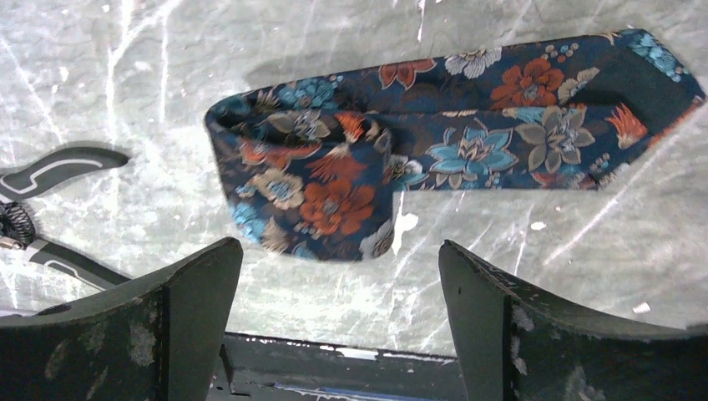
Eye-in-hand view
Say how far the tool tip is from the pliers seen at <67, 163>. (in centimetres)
It measures 18.6 centimetres.
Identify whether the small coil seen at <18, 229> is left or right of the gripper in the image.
Left, judging by the image.
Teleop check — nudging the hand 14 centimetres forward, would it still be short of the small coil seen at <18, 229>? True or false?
false
